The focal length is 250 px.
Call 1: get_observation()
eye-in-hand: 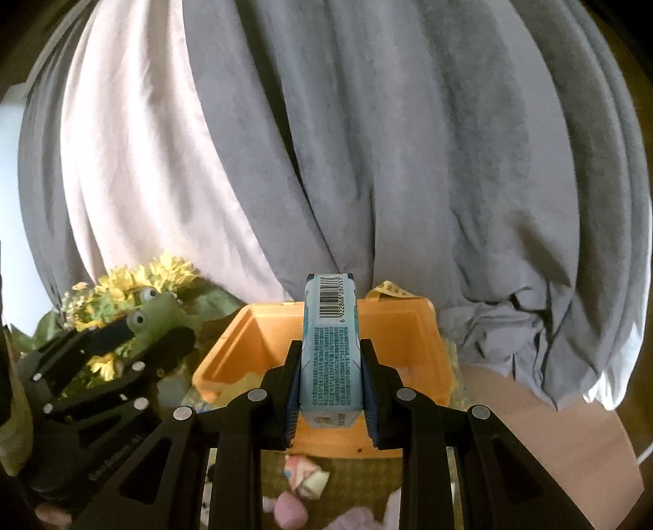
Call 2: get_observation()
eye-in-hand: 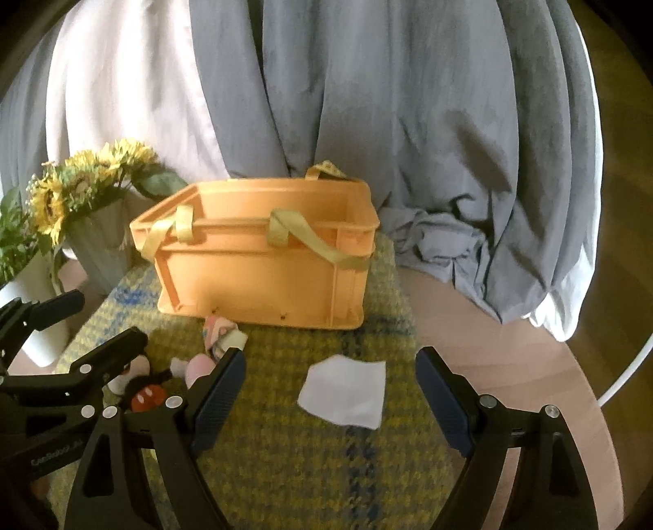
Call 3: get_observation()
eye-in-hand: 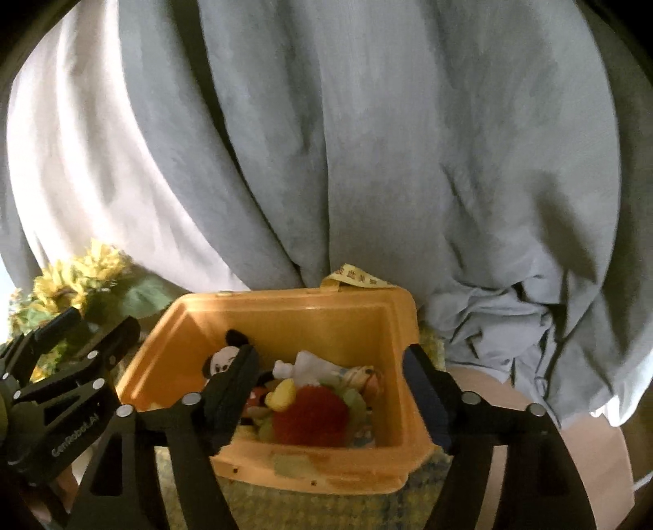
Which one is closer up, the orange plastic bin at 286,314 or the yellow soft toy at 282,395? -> The yellow soft toy is nearer.
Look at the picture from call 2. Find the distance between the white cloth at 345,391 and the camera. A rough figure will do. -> 9 in or so.
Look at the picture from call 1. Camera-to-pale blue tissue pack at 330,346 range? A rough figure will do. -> Depth: 4 in.
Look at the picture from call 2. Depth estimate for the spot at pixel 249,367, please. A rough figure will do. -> 10 in from the camera.
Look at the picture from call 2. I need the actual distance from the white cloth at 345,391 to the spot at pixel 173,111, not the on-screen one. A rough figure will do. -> I get 21 in.
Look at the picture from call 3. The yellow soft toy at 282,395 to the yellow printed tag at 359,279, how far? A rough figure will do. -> About 6 in apart.
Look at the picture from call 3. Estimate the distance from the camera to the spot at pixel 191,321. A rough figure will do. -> Its depth is about 12 in.
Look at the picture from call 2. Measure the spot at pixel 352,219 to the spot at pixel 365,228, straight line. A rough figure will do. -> ~4 in
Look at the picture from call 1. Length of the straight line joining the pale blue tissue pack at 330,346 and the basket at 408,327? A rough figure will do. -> That's roughly 12 in.
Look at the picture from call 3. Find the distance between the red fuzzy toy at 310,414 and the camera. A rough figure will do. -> It's 8 in away.
